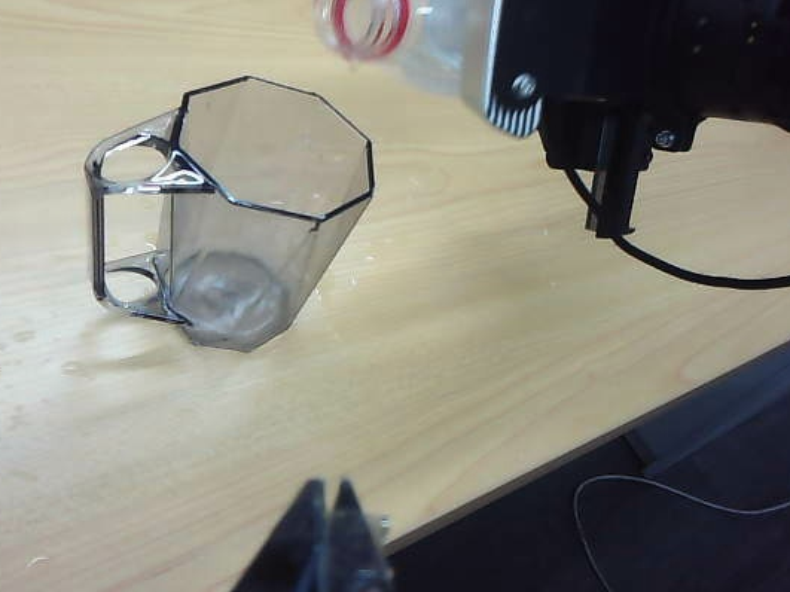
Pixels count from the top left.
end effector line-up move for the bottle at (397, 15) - Right 0.8 cm; up 2.9 cm.
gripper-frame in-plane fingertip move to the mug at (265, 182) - Left 5.3 cm; down 5.1 cm.
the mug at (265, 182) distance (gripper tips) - 23.5 cm.
